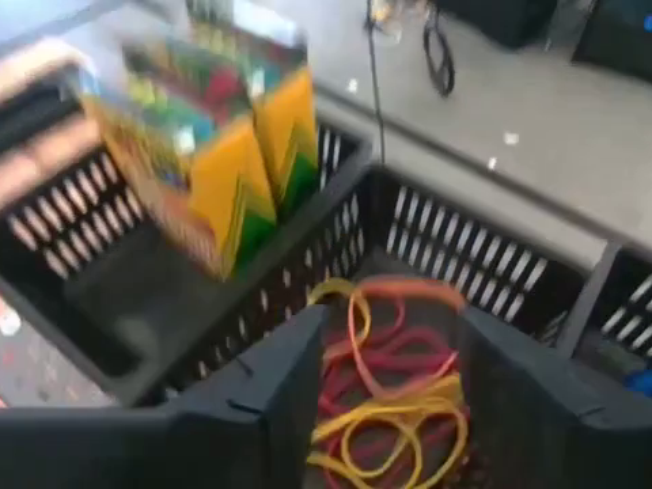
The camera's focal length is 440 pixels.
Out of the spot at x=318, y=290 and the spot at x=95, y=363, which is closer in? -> The spot at x=95, y=363.
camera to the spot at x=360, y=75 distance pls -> 1.989 m.
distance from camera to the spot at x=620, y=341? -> 0.193 m.
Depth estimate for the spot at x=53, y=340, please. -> 0.163 m.
